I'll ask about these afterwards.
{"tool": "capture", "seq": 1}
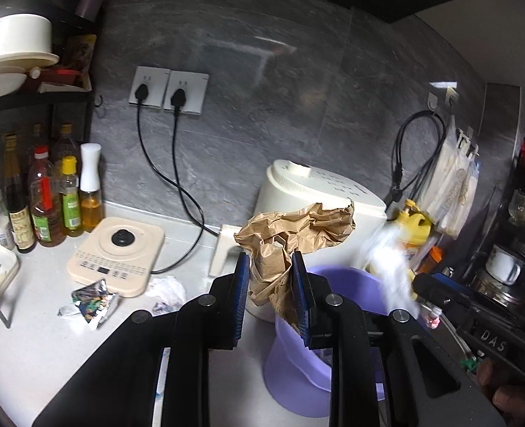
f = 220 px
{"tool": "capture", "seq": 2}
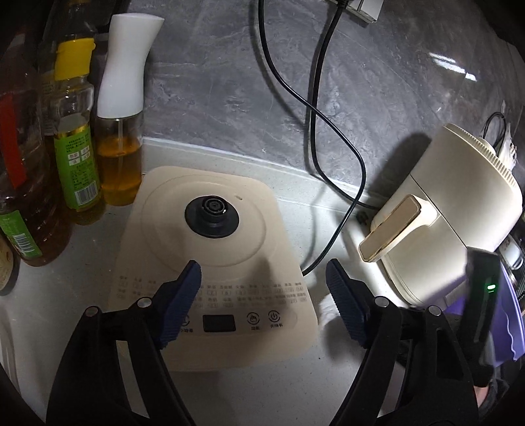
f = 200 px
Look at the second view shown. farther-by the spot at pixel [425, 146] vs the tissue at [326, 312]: 0.096 m
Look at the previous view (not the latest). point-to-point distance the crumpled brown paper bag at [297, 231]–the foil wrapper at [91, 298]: 0.324 m
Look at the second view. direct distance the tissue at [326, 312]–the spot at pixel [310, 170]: 0.204 m
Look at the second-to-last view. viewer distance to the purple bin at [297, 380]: 0.179 m
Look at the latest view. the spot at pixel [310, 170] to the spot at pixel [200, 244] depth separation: 0.128 m
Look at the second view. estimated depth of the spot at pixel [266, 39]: 0.166 m
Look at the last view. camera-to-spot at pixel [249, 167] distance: 0.274 m
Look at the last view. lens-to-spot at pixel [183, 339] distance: 0.111 m
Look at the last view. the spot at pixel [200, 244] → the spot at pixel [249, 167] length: 0.139 m
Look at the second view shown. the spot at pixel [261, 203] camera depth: 0.247 m
